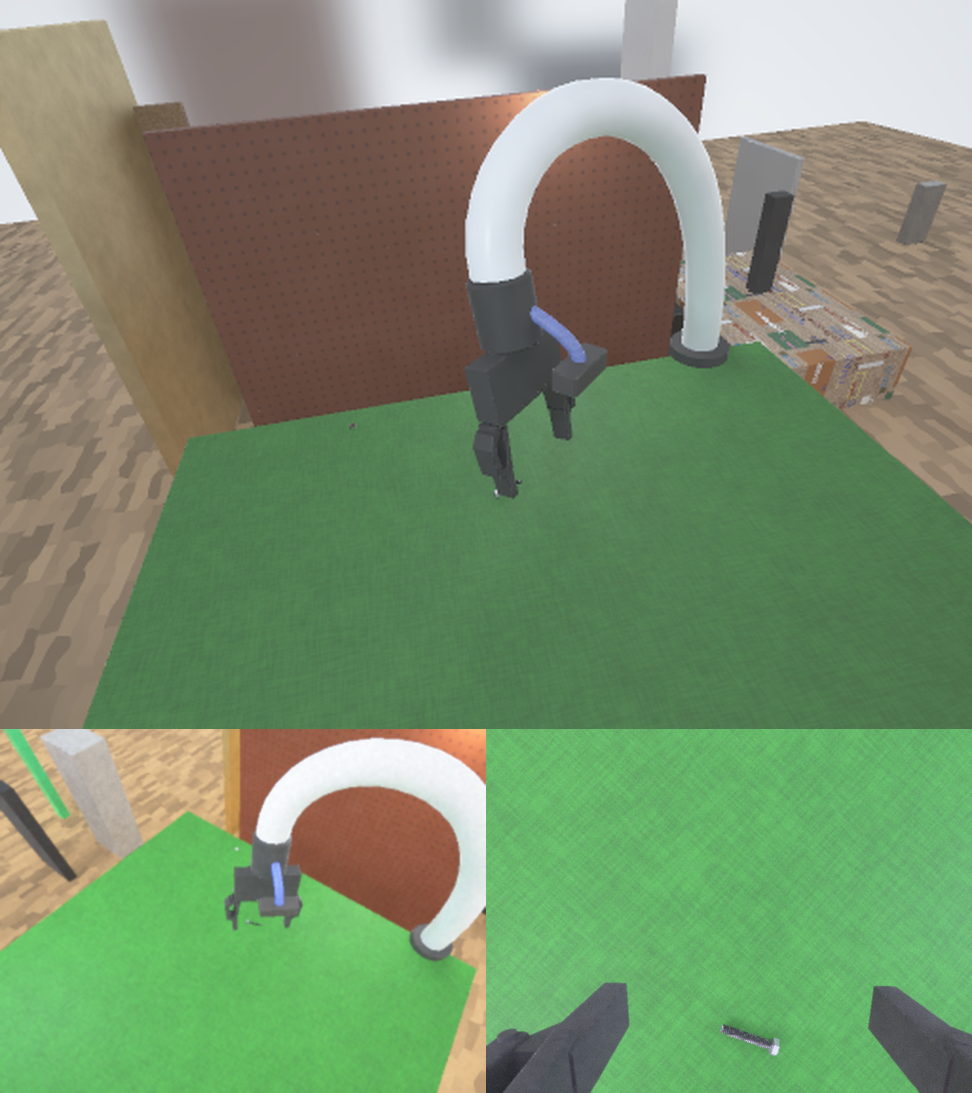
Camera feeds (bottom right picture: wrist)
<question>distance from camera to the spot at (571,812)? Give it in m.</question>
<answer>0.175 m.</answer>
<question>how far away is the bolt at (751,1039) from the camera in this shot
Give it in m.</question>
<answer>0.173 m.</answer>
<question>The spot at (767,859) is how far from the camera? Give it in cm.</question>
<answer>18.1 cm.</answer>
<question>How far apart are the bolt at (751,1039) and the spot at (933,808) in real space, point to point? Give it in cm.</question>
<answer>19.7 cm.</answer>
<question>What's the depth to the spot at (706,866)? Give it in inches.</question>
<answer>7.1 in.</answer>
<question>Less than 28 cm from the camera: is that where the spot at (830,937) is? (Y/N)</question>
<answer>Y.</answer>
